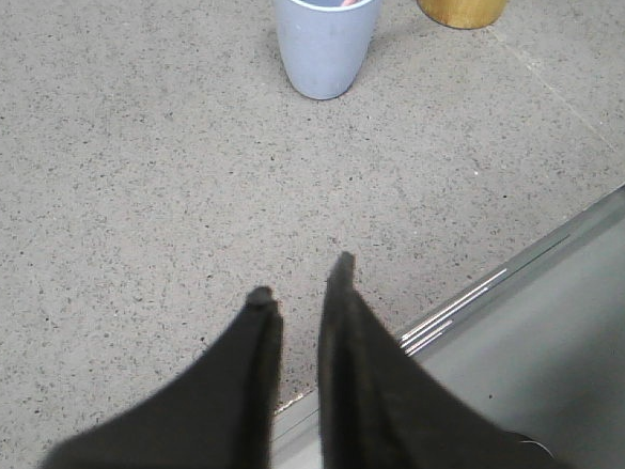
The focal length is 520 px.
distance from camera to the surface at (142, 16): 45.6 centimeters
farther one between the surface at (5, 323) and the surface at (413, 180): The surface at (413, 180)
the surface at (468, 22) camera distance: 45.3 centimeters
